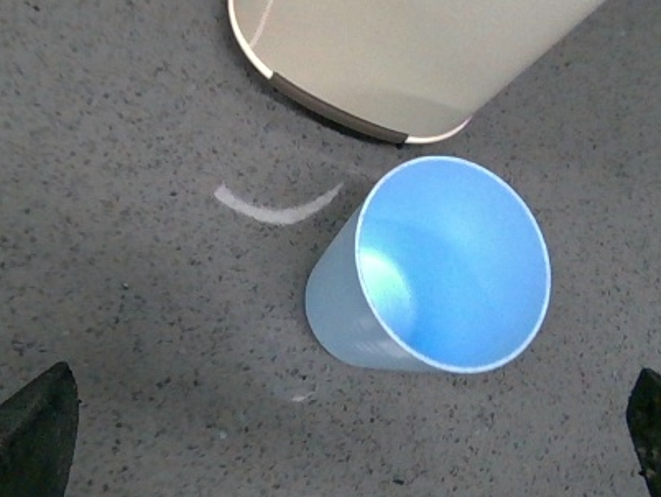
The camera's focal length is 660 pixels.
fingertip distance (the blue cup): 200 mm.
